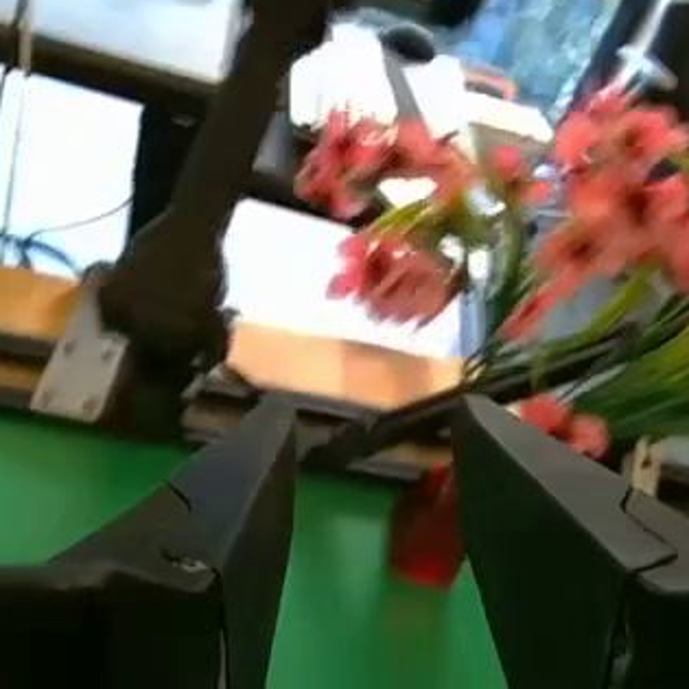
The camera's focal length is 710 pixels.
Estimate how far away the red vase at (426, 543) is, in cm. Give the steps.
Real size ~ 7.8 cm
Endpoints: (426, 475), (426, 585)
Size in the image = 585 - 475 = 110 px
Depth = focal length * real size / size in the image = 710 * 7.8 / 110 = 50.3 cm
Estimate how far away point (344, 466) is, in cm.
55.9
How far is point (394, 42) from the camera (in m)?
1.23
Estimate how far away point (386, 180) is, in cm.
27.9
